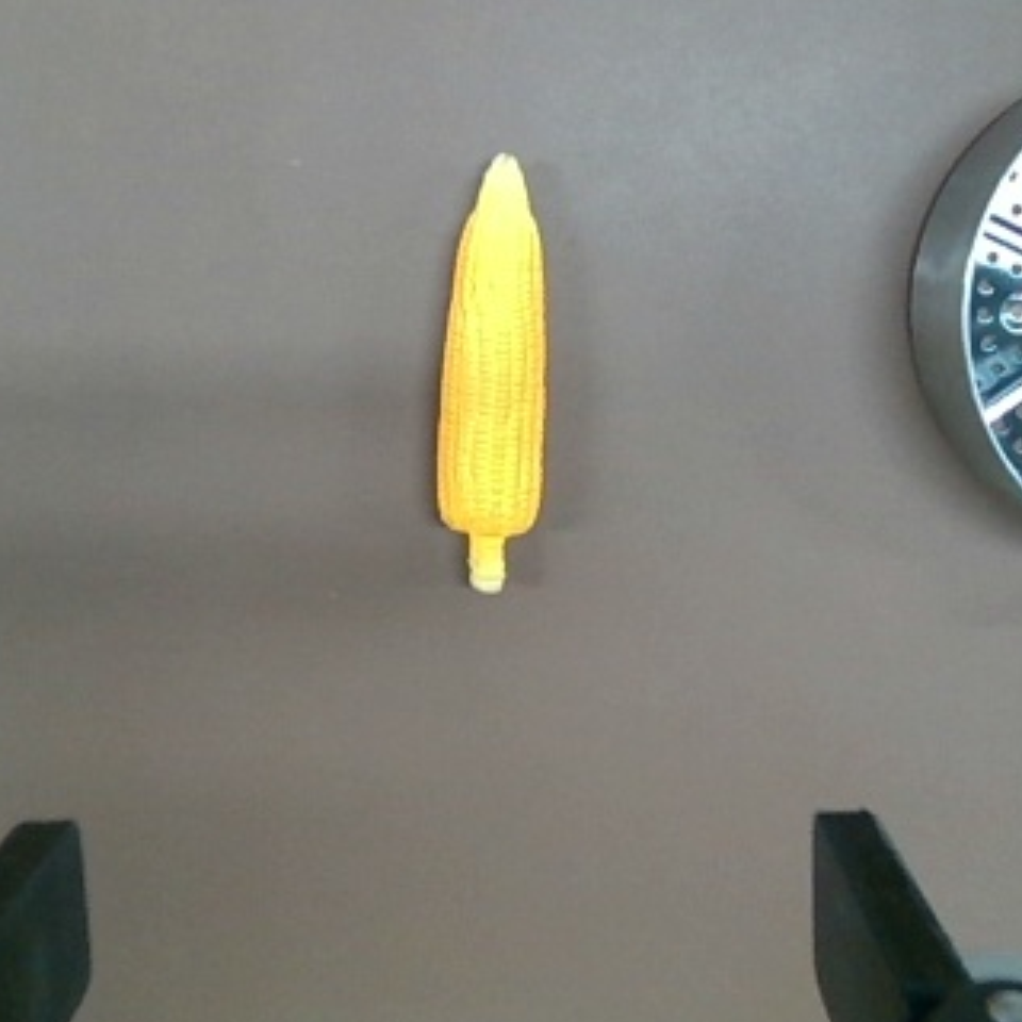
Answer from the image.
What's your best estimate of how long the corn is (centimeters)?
around 20.3 cm

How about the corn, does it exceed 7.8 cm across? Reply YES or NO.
NO

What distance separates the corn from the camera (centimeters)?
around 56.8 cm

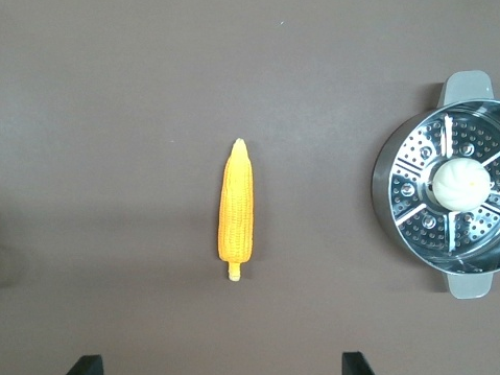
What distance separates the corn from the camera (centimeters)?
around 57.1 cm

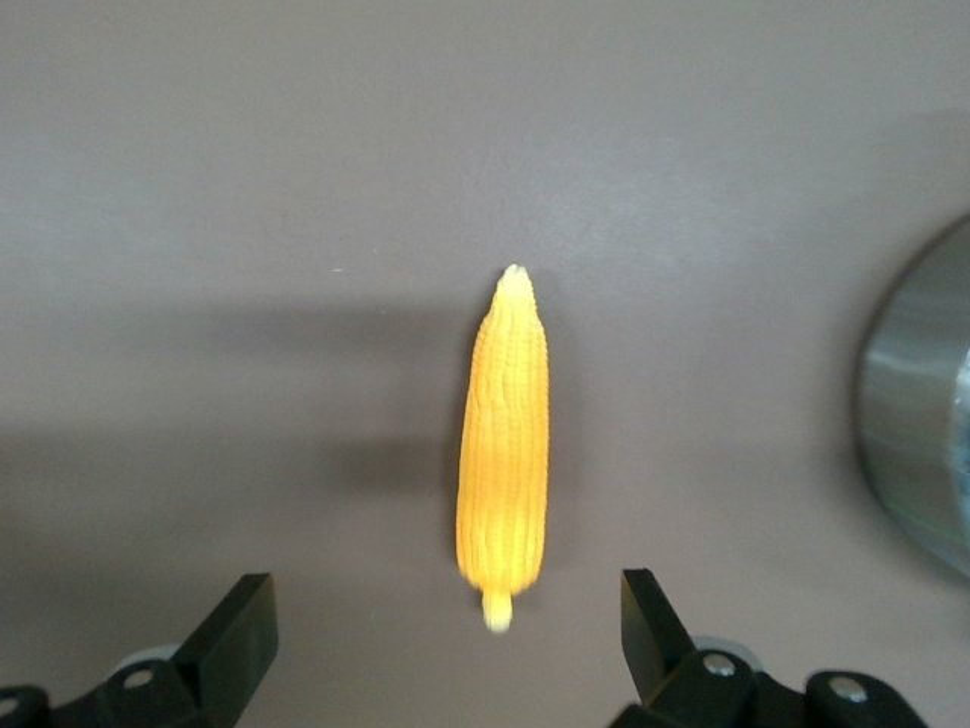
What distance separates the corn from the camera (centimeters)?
around 30.2 cm

